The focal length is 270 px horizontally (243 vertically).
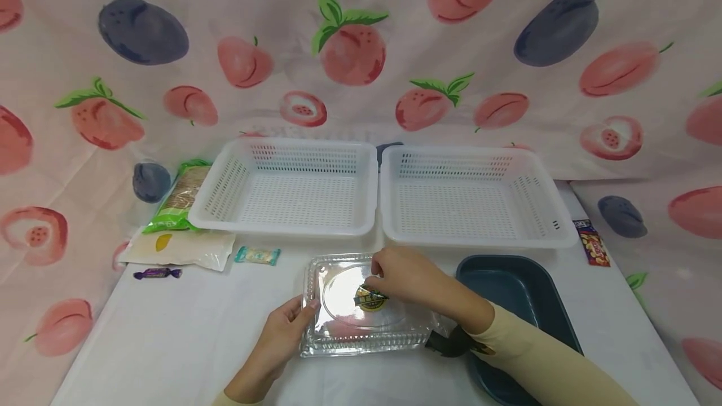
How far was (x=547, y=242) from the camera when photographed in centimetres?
52.6

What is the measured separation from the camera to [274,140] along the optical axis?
2.102 ft

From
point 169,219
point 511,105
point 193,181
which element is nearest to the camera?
point 511,105

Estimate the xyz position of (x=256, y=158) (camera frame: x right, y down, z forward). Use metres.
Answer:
(-0.254, -0.124, 0.669)

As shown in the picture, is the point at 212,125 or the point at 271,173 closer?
the point at 212,125

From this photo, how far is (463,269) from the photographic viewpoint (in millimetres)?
581

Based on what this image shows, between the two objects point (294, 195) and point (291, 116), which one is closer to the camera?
point (291, 116)

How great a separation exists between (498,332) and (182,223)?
617 mm

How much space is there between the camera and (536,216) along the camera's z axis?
1.840 feet

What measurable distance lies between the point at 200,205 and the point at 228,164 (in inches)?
5.01

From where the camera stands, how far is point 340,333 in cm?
42.7

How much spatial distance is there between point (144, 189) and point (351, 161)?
1.527 feet

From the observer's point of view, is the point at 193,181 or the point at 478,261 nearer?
the point at 478,261

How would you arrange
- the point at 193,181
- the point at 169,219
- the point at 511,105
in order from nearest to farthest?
1. the point at 511,105
2. the point at 169,219
3. the point at 193,181

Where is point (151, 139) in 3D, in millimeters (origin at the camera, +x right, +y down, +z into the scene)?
(-434, -149, 566)

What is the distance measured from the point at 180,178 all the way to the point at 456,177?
0.66 m

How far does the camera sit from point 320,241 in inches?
23.04

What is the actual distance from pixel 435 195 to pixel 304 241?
33.0 centimetres

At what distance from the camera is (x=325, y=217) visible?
0.62 m

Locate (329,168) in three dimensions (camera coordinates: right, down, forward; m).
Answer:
(-0.076, -0.099, 0.686)

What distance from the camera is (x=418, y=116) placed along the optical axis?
1.740 feet

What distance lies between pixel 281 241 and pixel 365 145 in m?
0.30

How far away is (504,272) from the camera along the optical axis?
0.53 m
